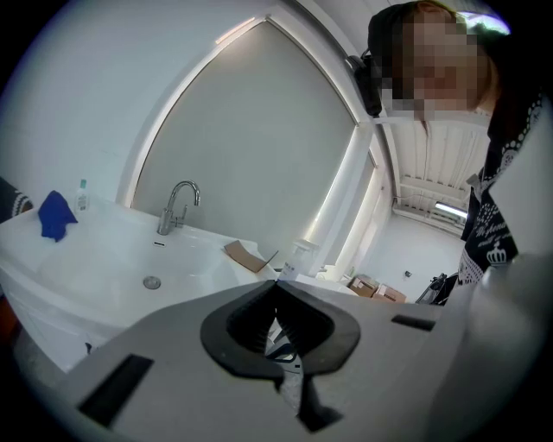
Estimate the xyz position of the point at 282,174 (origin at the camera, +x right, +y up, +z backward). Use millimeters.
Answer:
(64, 352, -1014)

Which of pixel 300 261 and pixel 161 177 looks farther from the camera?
pixel 161 177

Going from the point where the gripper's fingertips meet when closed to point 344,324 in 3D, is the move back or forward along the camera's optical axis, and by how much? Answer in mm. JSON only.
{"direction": "back", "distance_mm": 66}

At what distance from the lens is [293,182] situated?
1102mm

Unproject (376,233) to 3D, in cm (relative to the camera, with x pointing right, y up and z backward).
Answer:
(236.4, -35.5, -257.5)

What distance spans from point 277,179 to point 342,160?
1003 millimetres

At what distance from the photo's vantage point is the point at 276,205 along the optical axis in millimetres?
1082

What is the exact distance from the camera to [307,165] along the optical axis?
112.4 cm

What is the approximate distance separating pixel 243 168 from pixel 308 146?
64.5 centimetres

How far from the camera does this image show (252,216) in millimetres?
984

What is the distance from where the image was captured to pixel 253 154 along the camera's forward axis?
82.8 cm

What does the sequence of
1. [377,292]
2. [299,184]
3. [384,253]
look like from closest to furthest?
[299,184] < [377,292] < [384,253]

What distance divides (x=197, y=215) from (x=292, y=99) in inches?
44.70

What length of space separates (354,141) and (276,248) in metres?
1.67

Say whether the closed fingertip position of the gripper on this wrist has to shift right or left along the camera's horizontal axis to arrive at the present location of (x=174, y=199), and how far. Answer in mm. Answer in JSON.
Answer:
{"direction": "left", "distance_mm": 422}

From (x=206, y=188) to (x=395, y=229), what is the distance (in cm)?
449.6

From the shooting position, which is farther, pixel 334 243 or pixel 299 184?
pixel 334 243

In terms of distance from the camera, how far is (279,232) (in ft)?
3.93

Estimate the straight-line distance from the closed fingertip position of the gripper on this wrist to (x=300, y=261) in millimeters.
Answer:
331

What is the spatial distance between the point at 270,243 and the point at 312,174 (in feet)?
2.52

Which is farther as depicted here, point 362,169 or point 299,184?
point 362,169

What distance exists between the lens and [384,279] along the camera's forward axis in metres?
2.79

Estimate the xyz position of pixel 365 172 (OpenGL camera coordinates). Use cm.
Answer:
(149.4, 76.8, -183.8)

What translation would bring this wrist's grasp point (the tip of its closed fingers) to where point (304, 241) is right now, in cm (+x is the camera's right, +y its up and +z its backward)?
(9.4, -2.6, -32.5)

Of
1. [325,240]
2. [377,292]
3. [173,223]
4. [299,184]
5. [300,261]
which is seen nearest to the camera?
[300,261]

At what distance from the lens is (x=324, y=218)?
1.45 metres

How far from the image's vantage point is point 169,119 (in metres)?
0.48
